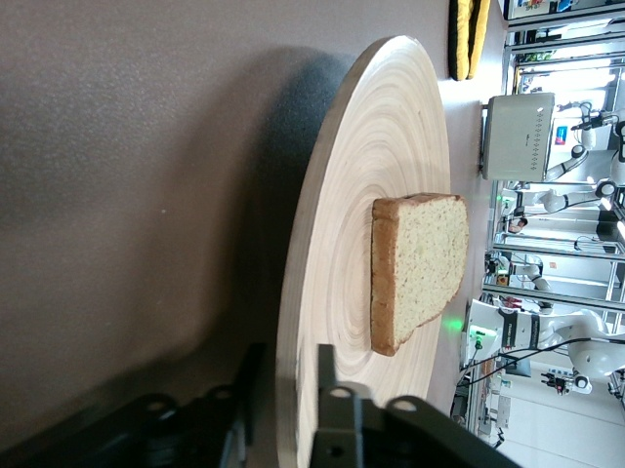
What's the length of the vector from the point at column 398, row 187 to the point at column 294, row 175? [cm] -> They're about 12.9 centimeters apart.
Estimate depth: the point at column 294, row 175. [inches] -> Roughly 7.9 inches from the viewpoint.
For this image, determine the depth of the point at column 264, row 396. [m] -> It's about 0.191 meters away.
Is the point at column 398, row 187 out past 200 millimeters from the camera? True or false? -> true
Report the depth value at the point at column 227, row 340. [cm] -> Roughly 16.3 centimeters from the viewpoint.
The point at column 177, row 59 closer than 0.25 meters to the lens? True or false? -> true
